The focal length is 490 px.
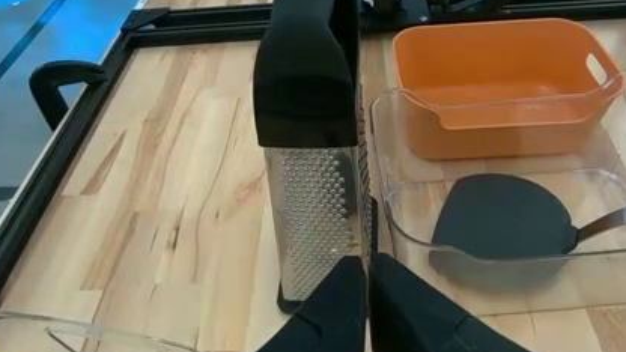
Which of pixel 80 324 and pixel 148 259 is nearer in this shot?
pixel 80 324

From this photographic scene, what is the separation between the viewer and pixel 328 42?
0.235 m

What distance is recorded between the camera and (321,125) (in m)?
0.256

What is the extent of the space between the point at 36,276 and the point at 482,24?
51.3cm

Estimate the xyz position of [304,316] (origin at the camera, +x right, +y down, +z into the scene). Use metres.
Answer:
(-0.001, 0.021, 0.074)

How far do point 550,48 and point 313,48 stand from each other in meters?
0.408

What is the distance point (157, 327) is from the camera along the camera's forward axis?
1.278 feet

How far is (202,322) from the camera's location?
389mm

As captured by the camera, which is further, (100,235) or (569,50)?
(569,50)

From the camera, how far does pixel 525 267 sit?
38.4 centimetres

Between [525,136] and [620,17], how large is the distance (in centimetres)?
34.3

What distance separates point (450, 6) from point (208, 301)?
1.693 ft

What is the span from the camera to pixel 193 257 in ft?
1.433

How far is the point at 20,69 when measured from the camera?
240.8cm

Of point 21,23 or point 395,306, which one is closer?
point 395,306

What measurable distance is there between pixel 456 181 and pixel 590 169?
0.133m

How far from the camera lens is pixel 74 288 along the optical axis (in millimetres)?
425

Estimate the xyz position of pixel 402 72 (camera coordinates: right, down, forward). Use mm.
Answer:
(100, -115, 548)

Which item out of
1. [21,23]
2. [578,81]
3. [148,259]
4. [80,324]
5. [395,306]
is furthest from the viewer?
[21,23]

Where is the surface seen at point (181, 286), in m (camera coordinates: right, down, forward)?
(-0.113, 0.095, 0.416)

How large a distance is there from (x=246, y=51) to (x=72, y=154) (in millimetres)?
265

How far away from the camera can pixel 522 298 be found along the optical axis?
37.5 centimetres

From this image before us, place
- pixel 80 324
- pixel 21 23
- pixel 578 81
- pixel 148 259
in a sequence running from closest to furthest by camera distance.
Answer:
pixel 80 324 → pixel 148 259 → pixel 578 81 → pixel 21 23
